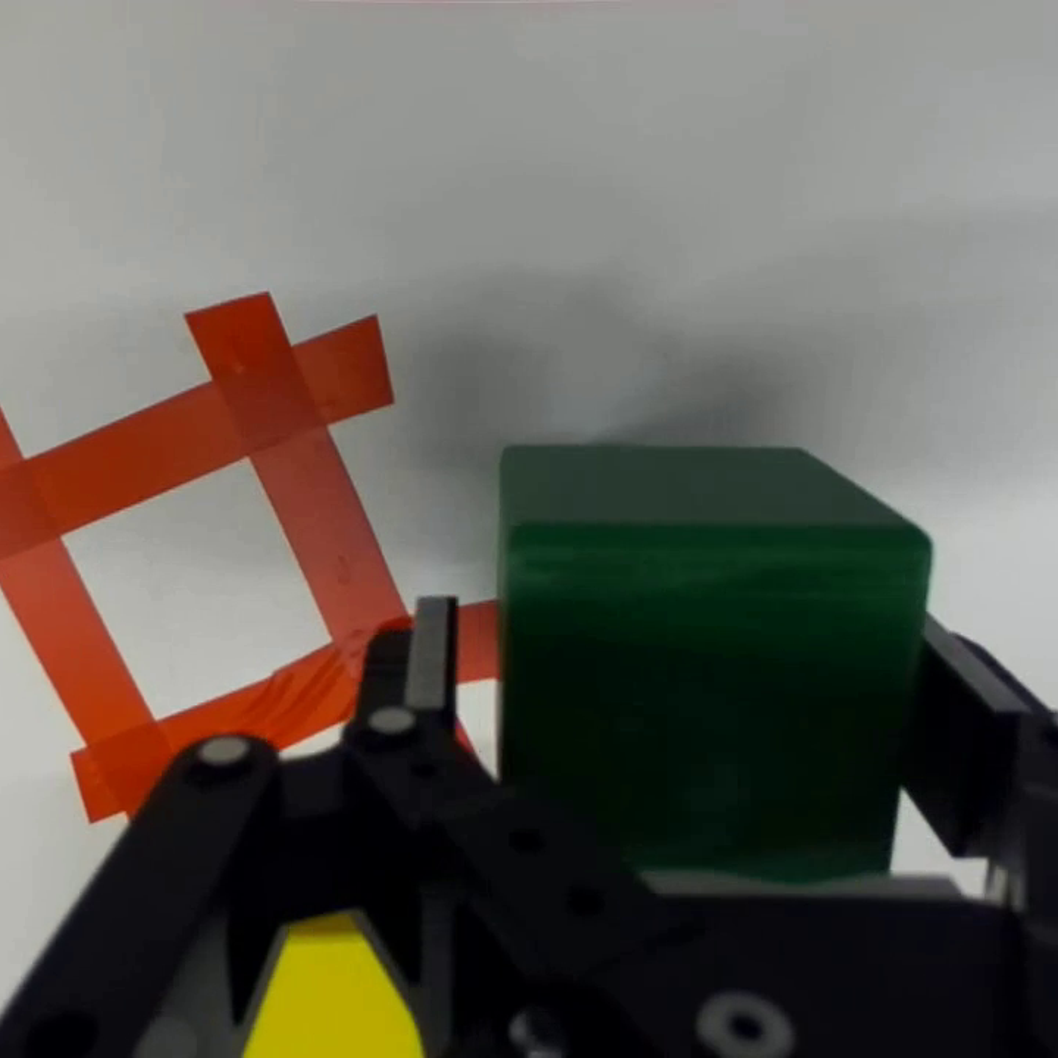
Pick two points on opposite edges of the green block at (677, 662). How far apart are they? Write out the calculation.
Actual size ~ 5.6 cm
Endpoints: (502, 657), (913, 669)
Size in the image = sqrt((913 - 502)**2 + (669 - 657)**2) = 411 px
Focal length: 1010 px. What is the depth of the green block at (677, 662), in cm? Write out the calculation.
Depth = focal length * actual size / size in the image = 1010 * 5.6 / 411 = 13.8 cm
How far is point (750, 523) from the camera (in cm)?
13.6
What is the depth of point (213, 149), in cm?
19.9
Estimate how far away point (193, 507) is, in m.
0.218
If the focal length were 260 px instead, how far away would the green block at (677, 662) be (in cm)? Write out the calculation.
Depth = focal length * actual size / size in the image = 260 * 5.6 / 411 = 3.5 cm
